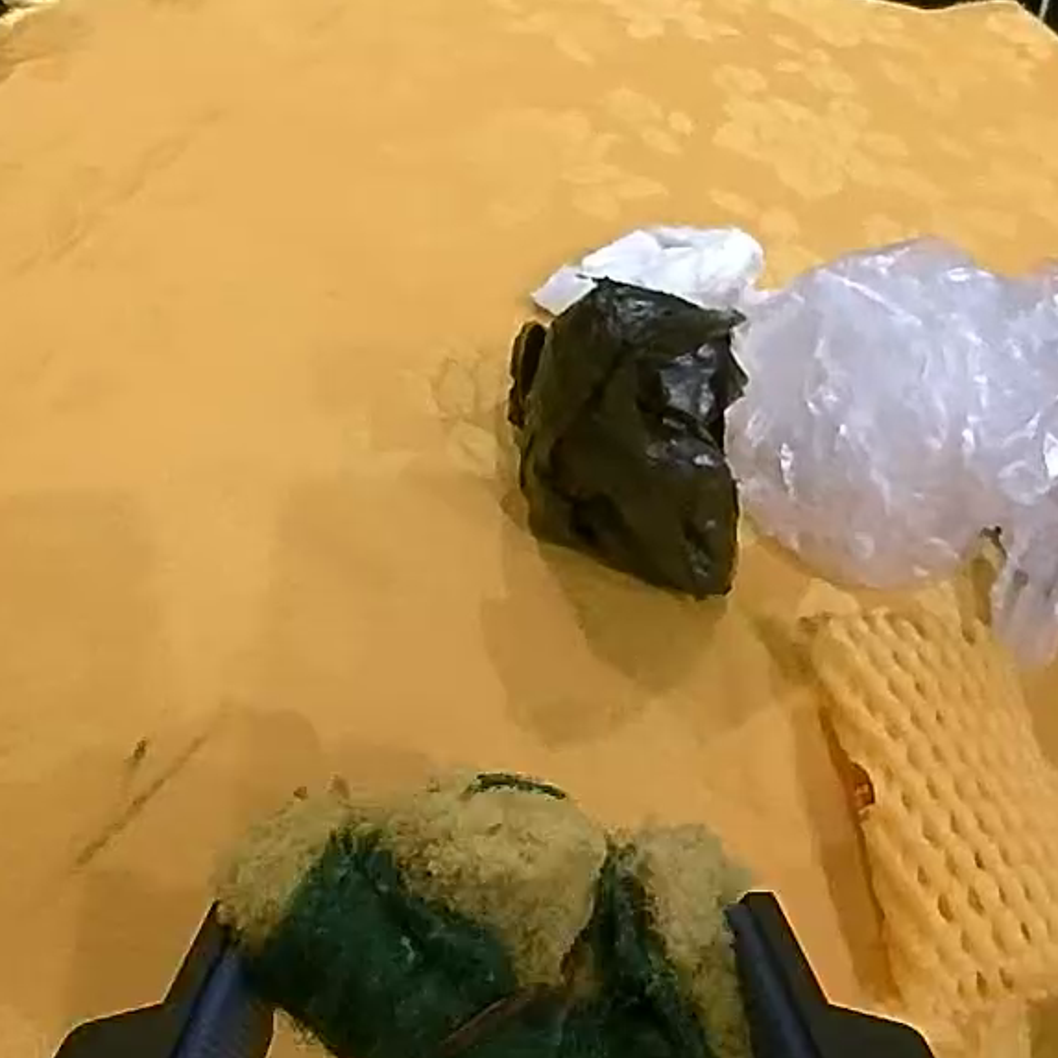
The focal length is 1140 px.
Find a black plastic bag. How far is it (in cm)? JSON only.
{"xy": [625, 390], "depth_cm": 20.1}
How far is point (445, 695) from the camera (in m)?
0.209
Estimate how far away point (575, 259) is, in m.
0.307
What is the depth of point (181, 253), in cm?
28.8
